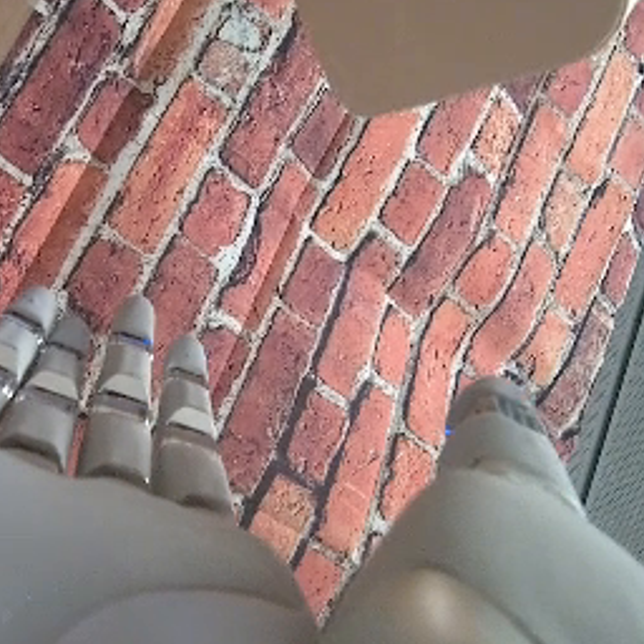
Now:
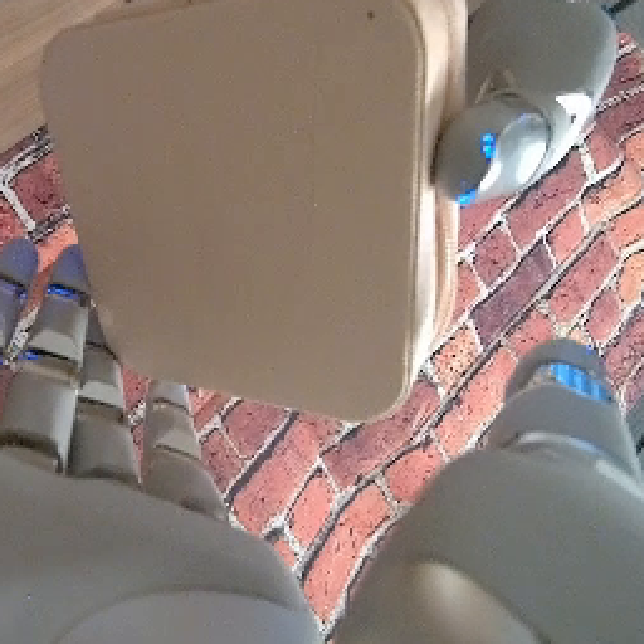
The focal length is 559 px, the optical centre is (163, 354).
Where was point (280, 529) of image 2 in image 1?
[369, 379]
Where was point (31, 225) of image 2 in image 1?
[27, 180]
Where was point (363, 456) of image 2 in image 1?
[429, 277]
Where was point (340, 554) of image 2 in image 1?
[433, 379]
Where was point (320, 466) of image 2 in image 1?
[390, 303]
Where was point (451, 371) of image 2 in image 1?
[496, 152]
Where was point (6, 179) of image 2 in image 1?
out of view
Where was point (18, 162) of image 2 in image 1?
out of view
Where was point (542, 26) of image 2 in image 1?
out of view
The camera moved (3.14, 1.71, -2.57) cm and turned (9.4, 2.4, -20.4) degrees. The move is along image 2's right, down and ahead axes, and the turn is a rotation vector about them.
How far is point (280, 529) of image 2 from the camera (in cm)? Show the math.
Same point in image 1: (369, 379)
Lens distortion: small, but non-square pixels can throw off triangulation
Estimated depth ≈ 66.6 cm
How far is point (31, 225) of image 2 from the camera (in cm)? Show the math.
Same point in image 1: (27, 180)
Lens distortion: small, but non-square pixels can throw off triangulation
Estimated depth ≈ 58.7 cm
